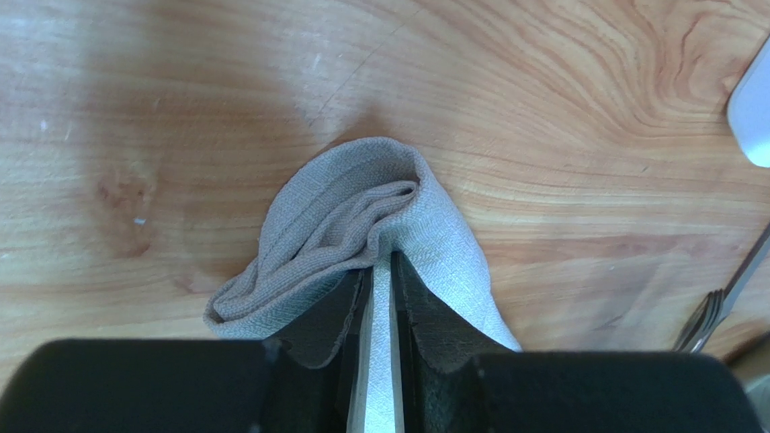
Taken left-right from the claw, the fork located at [715, 310] is located 261 mm right.
Only counting the approach direction, the fork located at [715, 310] is forward of the fingertip plane by 76 mm.
